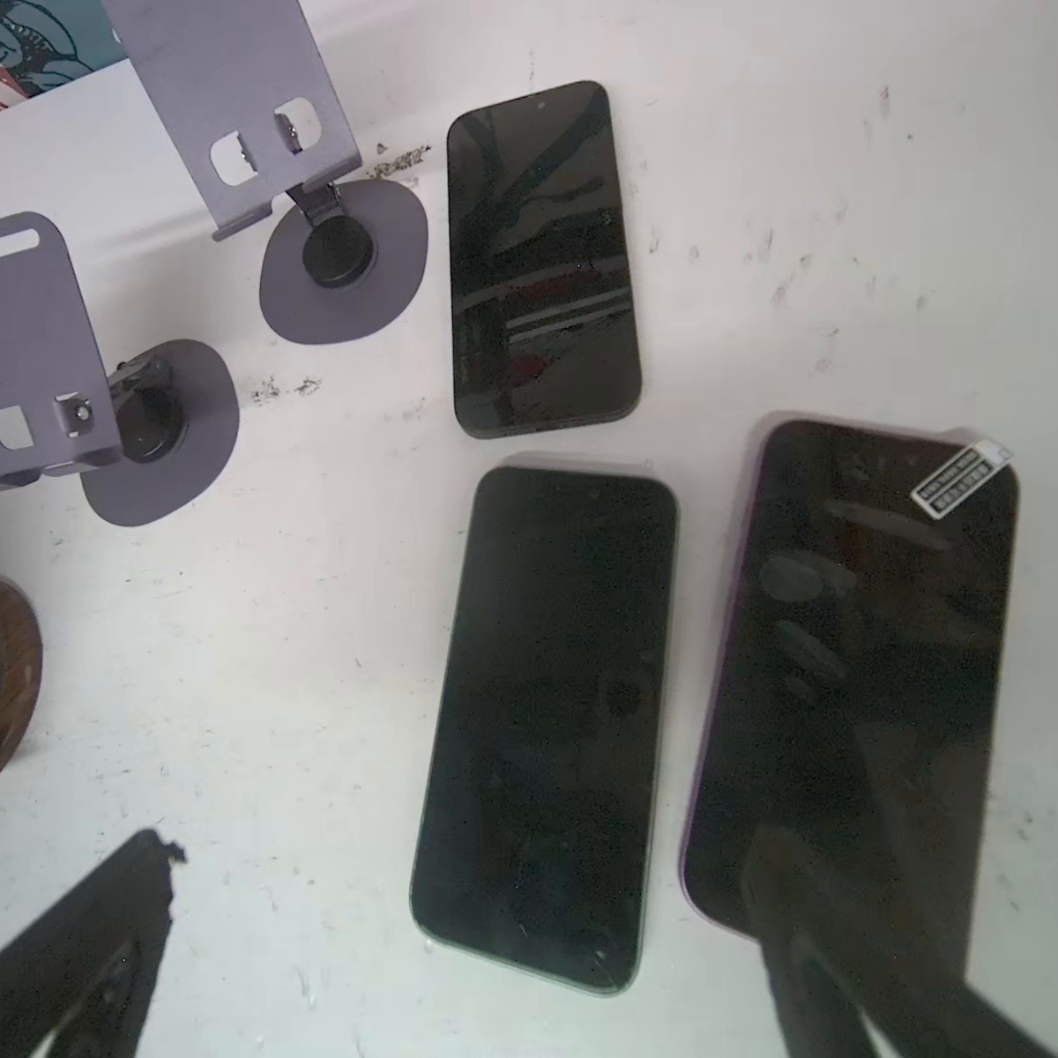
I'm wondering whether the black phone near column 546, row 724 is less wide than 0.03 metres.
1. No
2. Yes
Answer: 1.
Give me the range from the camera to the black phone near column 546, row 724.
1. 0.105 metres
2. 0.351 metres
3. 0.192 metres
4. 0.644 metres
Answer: 3.
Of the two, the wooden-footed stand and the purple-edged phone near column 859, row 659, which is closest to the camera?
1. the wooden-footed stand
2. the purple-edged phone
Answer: 2.
